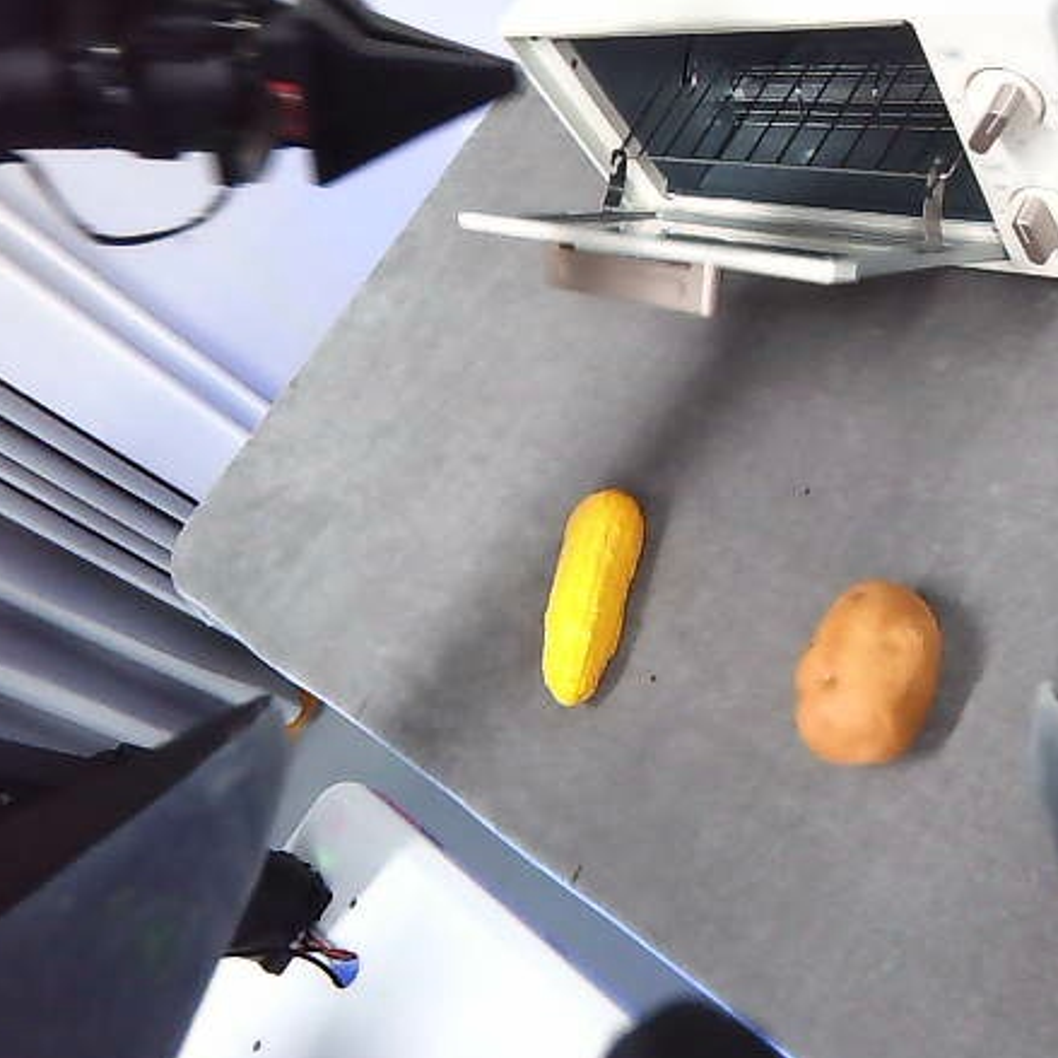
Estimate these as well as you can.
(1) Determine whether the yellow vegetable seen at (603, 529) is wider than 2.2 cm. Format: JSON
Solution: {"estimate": true}
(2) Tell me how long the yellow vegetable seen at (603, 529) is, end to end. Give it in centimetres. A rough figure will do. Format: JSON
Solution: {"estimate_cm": 13}
